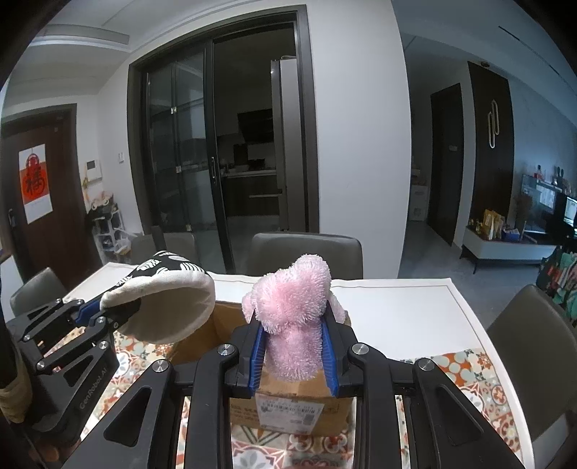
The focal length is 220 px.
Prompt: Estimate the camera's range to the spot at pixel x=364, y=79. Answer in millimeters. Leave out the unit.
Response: 970

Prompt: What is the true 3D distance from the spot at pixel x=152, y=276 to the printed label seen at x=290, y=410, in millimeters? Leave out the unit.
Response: 198

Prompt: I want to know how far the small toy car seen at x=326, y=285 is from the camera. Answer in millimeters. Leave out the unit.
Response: Not in the image.

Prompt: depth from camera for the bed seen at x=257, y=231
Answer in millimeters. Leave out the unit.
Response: Bed not found.

